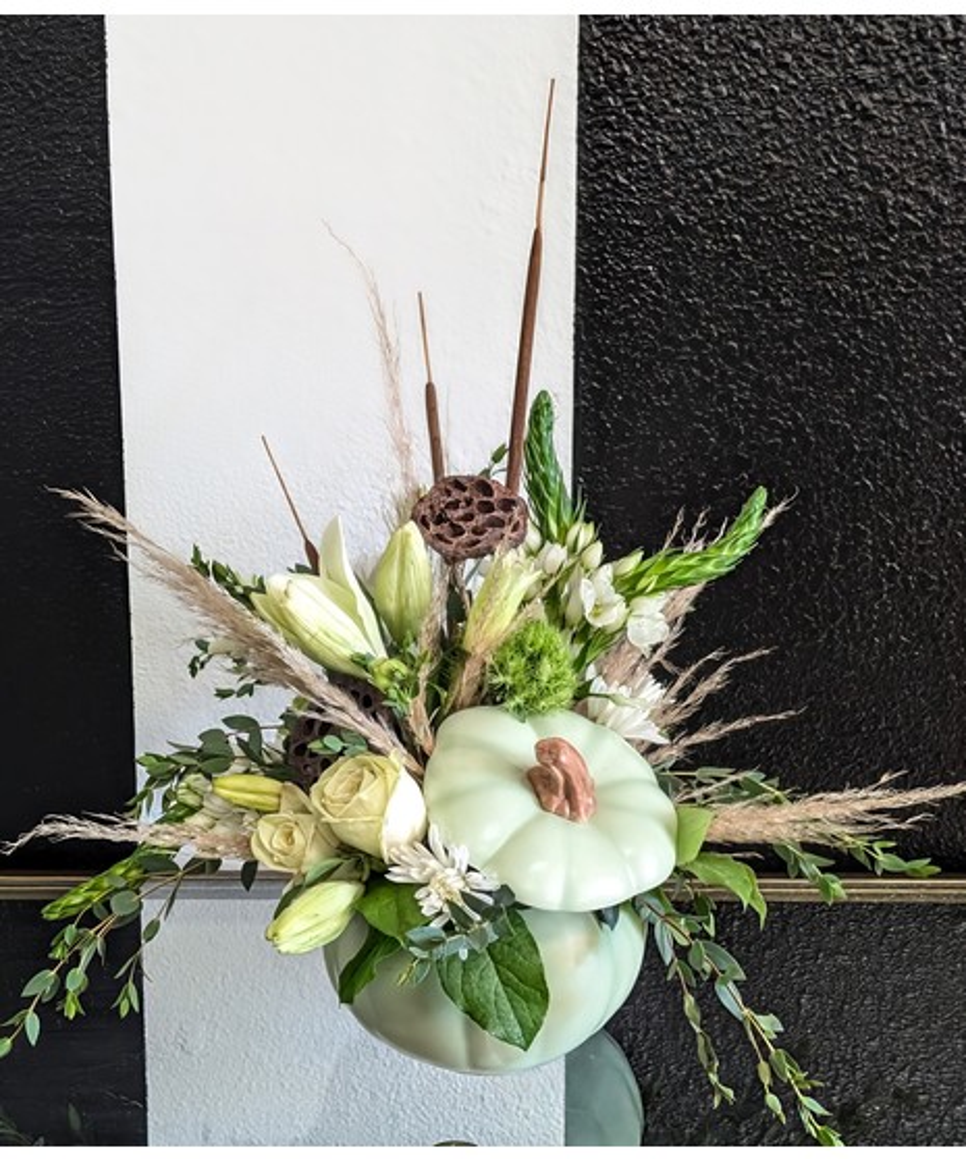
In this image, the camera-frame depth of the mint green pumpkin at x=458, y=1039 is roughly 107.8 cm.
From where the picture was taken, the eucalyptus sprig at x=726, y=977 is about 110.2 cm away.
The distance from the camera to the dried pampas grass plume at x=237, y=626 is 109.4 cm.
